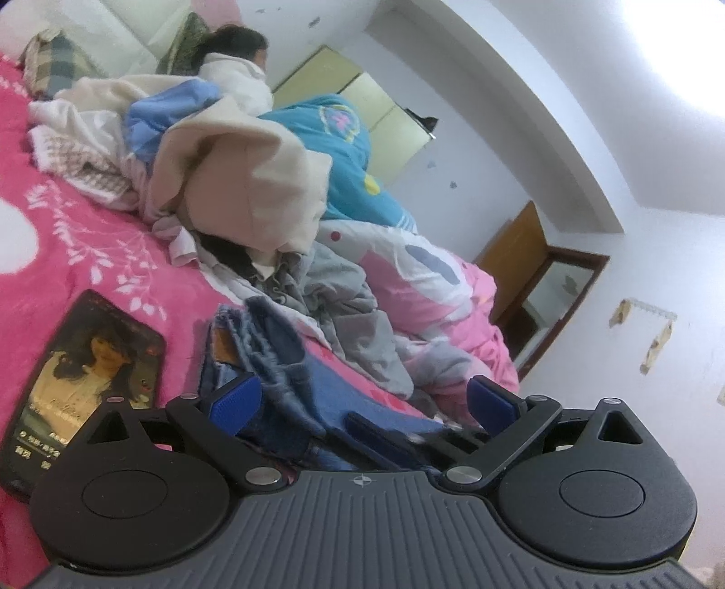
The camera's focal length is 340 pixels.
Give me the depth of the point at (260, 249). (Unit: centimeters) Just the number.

47.1

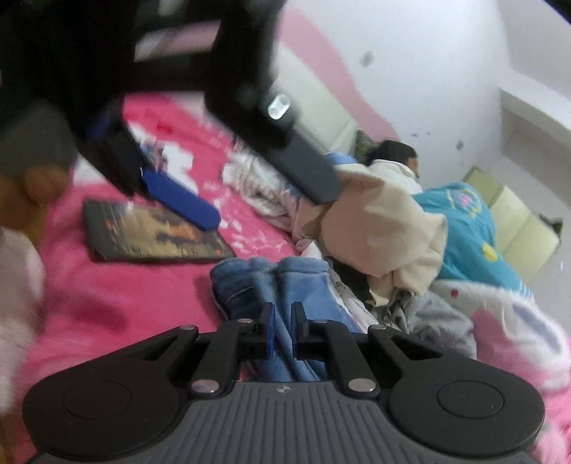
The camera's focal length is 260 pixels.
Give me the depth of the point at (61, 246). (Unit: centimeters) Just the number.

14.7

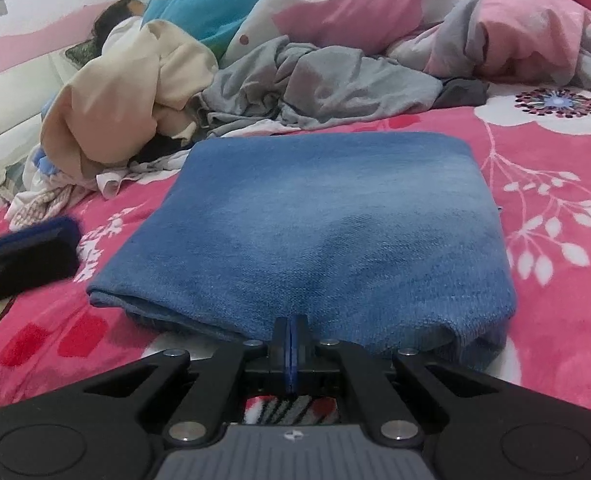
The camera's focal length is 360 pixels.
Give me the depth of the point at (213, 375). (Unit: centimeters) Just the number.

7.4

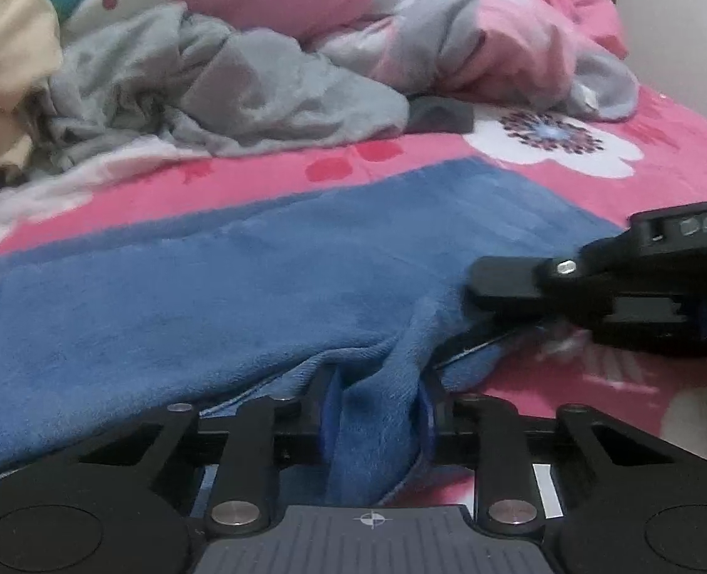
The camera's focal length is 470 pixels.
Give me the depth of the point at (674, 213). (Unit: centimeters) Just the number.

12.6

